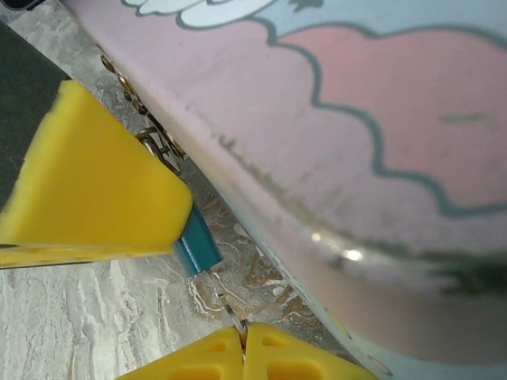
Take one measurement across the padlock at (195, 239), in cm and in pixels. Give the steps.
Actual span ~ 1.0 cm
Edges: (172, 251), (210, 232)
Span in the image = sqrt((210 - 172)**2 + (251 - 232)**2) = 42 px
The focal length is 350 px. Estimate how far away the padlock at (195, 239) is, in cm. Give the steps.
Depth = focal length * actual span / span in the image = 350 * 1.0 / 42 = 8.3 cm
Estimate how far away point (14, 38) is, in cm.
6.5
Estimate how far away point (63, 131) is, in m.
0.066
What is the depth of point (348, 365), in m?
0.069
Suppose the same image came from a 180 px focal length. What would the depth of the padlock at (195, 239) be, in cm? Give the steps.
Depth = focal length * actual span / span in the image = 180 * 1.0 / 42 = 4.3 cm
